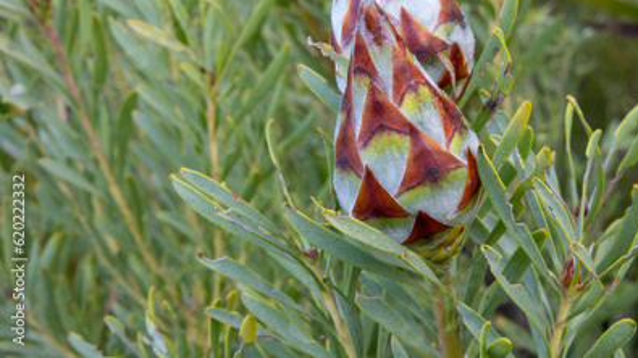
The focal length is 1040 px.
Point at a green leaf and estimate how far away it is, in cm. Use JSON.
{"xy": [507, 213], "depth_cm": 30.9}
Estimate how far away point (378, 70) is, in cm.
30.2
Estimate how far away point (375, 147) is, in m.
0.299
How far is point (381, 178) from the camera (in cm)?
30.1
